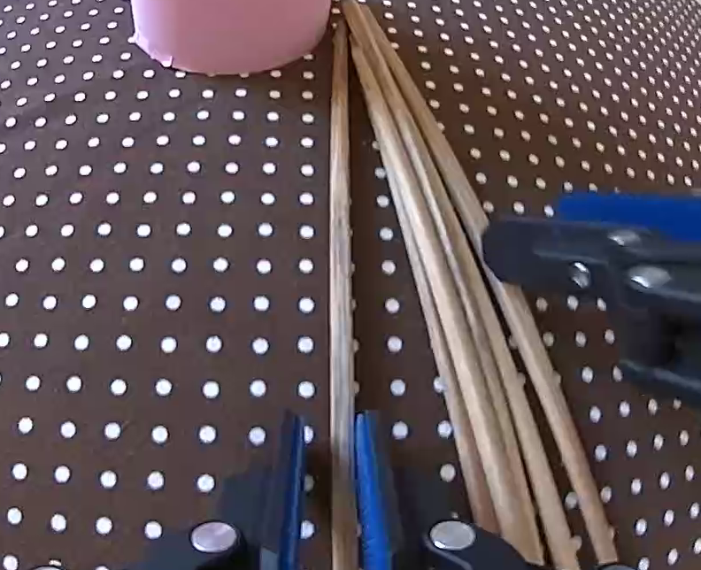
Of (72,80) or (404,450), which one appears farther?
(72,80)

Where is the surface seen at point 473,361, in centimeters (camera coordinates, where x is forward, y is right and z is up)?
(13.5, 3.1, -1.9)

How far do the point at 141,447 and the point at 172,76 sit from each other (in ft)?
0.43

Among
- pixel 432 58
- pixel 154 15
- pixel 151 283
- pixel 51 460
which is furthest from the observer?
pixel 432 58

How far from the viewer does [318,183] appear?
0.527 feet

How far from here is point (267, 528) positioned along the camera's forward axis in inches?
3.16

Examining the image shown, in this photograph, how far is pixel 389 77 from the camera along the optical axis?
0.598 feet

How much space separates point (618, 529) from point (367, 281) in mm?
98

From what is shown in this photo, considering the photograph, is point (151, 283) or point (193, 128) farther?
point (193, 128)

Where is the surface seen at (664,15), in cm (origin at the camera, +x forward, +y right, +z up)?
(28.6, 21.1, 17.9)

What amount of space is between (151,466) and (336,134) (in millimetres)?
114

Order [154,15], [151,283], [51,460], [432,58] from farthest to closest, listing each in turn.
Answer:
[432,58]
[154,15]
[151,283]
[51,460]

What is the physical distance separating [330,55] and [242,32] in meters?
0.04

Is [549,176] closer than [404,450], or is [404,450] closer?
[404,450]

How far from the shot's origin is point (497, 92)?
0.659 ft

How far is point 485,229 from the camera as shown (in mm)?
145

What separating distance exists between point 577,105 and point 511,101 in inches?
1.34

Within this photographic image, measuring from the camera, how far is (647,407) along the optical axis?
0.474 feet

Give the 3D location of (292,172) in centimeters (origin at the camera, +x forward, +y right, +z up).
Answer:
(16.2, -1.7, 3.4)

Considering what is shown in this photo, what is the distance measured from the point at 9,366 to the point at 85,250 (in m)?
0.04

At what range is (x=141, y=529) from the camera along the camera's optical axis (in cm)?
11.0

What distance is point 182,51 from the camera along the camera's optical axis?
17.4cm

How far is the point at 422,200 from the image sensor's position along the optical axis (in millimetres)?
157
